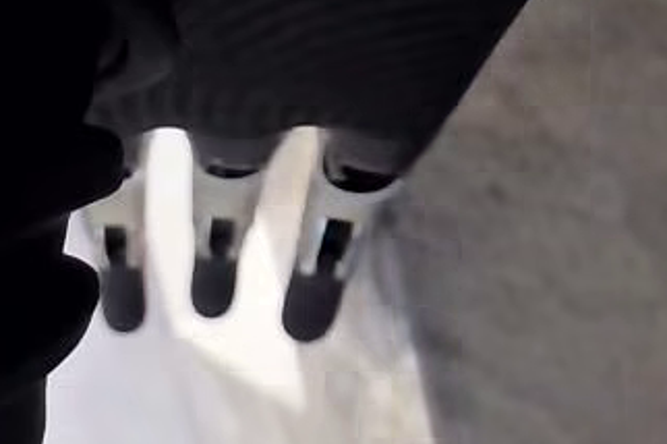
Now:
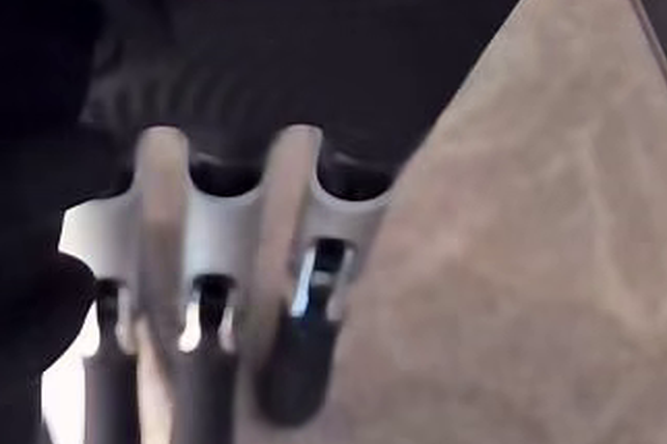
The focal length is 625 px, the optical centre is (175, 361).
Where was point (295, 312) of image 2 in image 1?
moved
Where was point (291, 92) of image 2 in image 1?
on the gripper
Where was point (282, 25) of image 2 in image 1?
on the gripper
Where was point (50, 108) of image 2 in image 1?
on the gripper
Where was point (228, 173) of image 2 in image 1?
on the gripper
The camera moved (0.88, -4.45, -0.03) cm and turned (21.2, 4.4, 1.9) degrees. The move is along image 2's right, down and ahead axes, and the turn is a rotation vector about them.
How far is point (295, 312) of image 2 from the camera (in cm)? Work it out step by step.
Same point in image 1: it moved, so can't triangulate
Depth by eye ≈ 14.4 cm
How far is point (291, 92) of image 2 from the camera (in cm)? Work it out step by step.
Same point in image 1: it moves with the camera, so can't triangulate
Depth by eye ≈ 8.2 cm
